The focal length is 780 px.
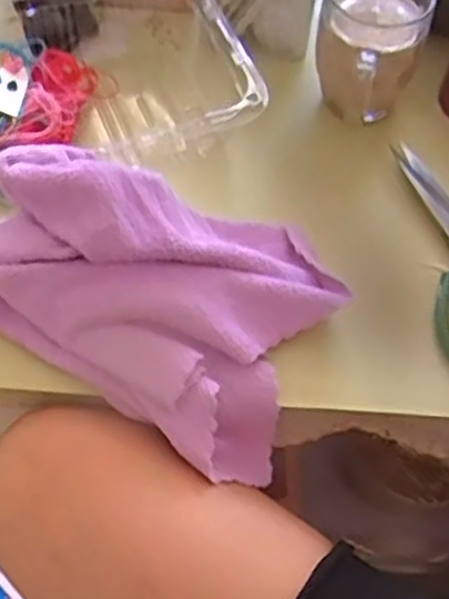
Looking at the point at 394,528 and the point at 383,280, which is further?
the point at 394,528

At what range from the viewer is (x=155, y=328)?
45.9 centimetres

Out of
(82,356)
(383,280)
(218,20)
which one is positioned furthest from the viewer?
(218,20)

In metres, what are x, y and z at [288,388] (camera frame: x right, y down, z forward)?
(0.040, 0.056, 0.480)

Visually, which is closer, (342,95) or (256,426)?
(256,426)

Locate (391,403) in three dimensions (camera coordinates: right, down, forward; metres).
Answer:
(0.104, 0.064, 0.478)

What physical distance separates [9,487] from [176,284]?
0.152 meters

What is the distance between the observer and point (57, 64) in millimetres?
586

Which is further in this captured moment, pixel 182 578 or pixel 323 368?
pixel 323 368

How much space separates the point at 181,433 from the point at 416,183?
0.257m

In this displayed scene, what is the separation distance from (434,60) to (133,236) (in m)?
0.313

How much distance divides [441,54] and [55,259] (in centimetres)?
35.6

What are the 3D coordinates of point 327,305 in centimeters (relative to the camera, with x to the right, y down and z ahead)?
(6.3, 0.4, 47.9)

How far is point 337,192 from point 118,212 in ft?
0.633

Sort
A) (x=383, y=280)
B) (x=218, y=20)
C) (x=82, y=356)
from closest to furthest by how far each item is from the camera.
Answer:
(x=82, y=356) < (x=383, y=280) < (x=218, y=20)

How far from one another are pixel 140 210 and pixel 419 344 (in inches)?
7.73

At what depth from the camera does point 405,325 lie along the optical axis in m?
0.508

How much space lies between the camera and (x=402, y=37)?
0.555 meters

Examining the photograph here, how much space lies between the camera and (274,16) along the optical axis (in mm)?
629

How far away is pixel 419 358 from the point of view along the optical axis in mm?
496

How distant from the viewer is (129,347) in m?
0.455

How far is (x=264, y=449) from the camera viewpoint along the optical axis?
0.505 meters

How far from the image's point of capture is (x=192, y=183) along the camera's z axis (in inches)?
23.11
